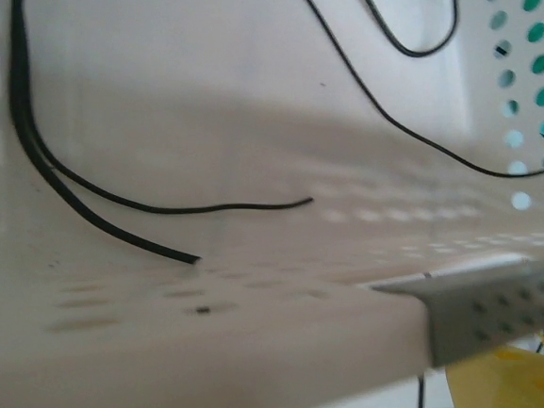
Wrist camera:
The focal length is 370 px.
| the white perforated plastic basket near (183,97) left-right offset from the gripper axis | left by 4.0 cm |
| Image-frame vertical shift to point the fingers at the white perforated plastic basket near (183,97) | up |
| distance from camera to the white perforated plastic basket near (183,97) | 12.1 cm |
